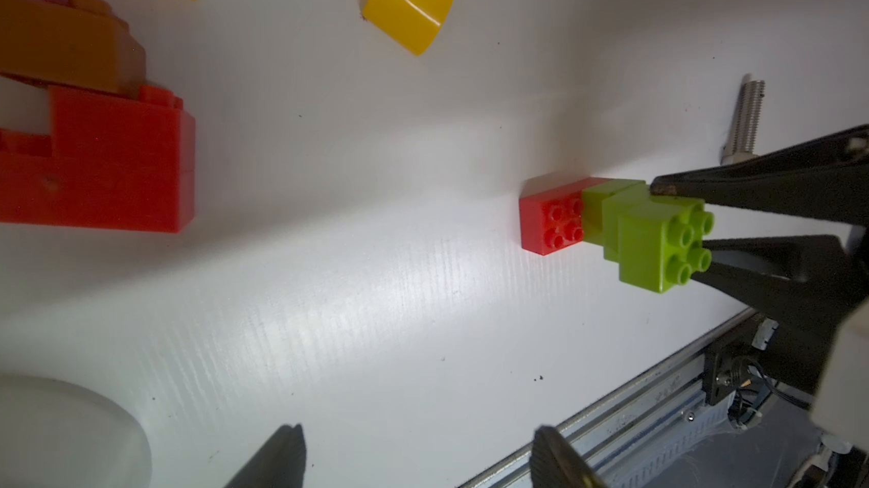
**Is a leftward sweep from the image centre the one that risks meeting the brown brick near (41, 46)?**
yes

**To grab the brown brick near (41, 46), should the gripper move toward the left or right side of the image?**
left

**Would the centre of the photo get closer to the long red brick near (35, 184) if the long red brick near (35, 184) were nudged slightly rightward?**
yes

